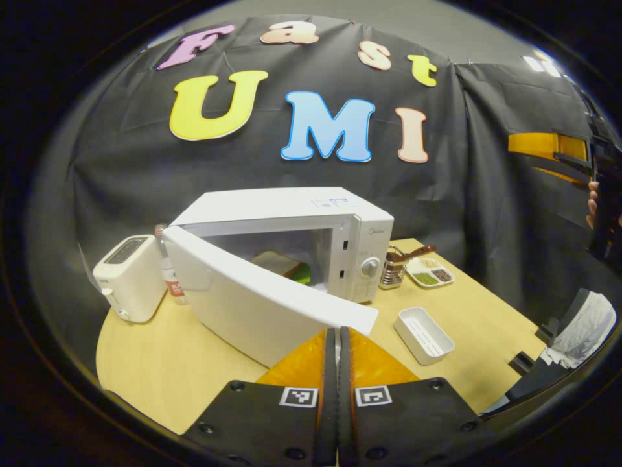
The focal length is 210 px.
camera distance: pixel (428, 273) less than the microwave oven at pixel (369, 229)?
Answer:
No
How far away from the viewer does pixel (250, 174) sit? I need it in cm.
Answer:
About 70.3 cm
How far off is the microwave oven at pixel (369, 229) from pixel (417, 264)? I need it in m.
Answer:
About 0.417 m
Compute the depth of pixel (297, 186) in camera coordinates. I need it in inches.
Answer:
About 30.5 in
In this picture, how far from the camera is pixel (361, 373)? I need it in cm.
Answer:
About 7.8 cm
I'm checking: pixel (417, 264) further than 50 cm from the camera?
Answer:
Yes
